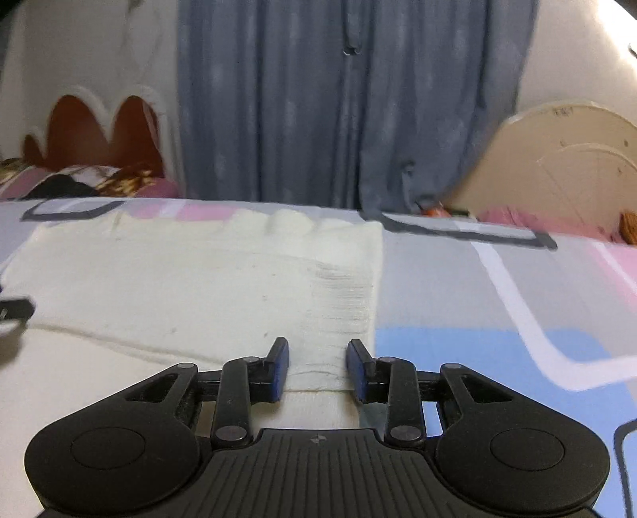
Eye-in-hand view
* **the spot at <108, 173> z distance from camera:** 0.97 meters
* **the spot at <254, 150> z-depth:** 1.02 meters
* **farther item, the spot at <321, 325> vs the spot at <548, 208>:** the spot at <548, 208>
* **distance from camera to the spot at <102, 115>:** 0.98 meters
